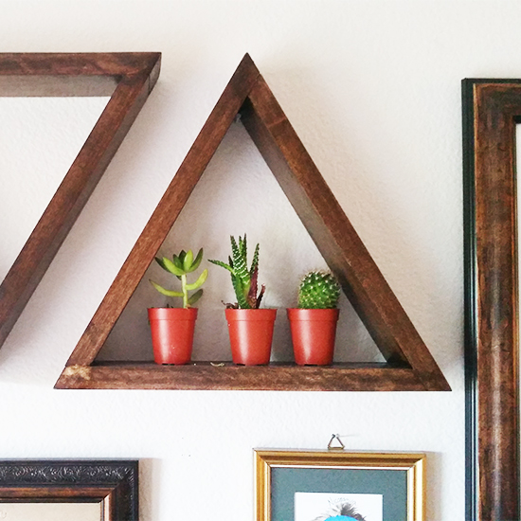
How long would the wooden plank located at <238, 377> be if I held it up to a ruler? Answer in cm. Tell me briefly. -> Measured end to end, the wooden plank located at <238, 377> is approximately 35.3 cm.
Do you know how wide the terracotta pot located at <172, 333> is? Answer in cm. Tell me briefly. -> The terracotta pot located at <172, 333> has a width of 5.6 cm.
Is the wooden triangle shelf located at <326, 240>'s width under 20 cm? -> Nope.
Find the distance between the terracotta pot located at <172, 333> and the camera. Answer in cm. Tell me briefly. -> Along the camera's viewing axis, the terracotta pot located at <172, 333> is 95.3 cm out.
